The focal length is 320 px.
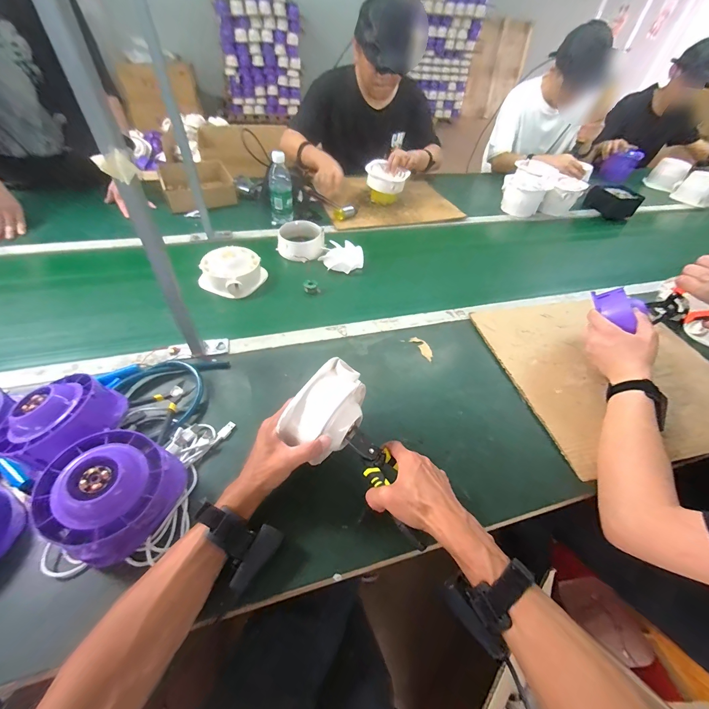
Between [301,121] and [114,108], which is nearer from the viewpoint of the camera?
[114,108]

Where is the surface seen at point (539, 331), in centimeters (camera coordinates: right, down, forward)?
(40.8, -5.2, 70.8)

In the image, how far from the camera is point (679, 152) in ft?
5.477

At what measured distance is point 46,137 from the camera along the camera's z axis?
1007mm

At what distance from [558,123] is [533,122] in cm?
10.9

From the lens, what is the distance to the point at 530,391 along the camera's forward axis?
59.2 cm

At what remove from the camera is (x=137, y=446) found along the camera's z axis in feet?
1.353

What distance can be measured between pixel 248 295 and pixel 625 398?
761 millimetres

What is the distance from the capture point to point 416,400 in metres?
0.561

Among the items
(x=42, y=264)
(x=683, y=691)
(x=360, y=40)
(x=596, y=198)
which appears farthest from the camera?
(x=596, y=198)

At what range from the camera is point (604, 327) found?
57.9 centimetres

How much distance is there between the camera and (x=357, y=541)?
16.08 inches

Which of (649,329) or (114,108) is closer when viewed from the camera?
(649,329)

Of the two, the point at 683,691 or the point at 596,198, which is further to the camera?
the point at 596,198

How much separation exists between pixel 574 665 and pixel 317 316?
65.6 centimetres

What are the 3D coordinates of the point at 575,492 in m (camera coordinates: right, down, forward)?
(0.326, 0.205, 0.473)

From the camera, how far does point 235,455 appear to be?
0.492 m

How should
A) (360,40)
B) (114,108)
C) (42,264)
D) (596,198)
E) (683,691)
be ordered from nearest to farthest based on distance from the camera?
(683,691), (42,264), (114,108), (360,40), (596,198)

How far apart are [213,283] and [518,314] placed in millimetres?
709

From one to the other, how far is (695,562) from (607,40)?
1576 mm

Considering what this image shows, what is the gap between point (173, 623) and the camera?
311 mm

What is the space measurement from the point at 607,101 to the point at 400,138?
742 millimetres

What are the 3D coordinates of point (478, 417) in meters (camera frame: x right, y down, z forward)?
(0.216, 0.109, 0.556)
